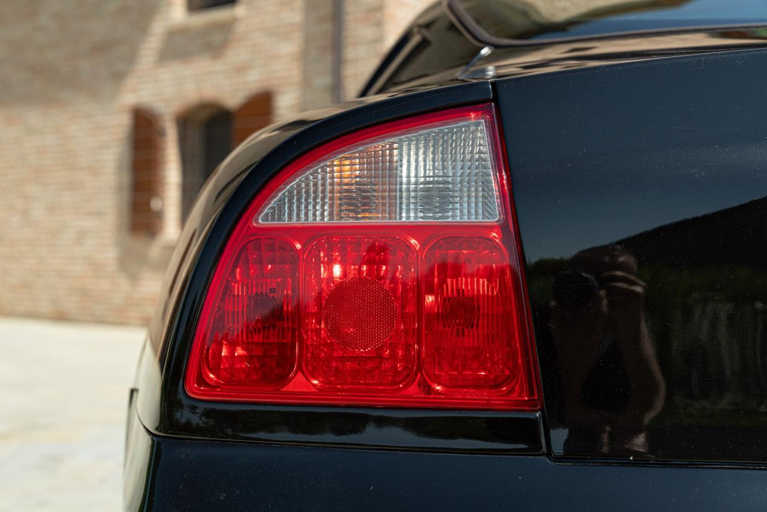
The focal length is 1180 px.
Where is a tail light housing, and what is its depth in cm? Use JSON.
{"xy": [375, 279], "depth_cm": 119.0}
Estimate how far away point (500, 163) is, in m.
1.18
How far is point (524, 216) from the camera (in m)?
1.16
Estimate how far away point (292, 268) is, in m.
1.21
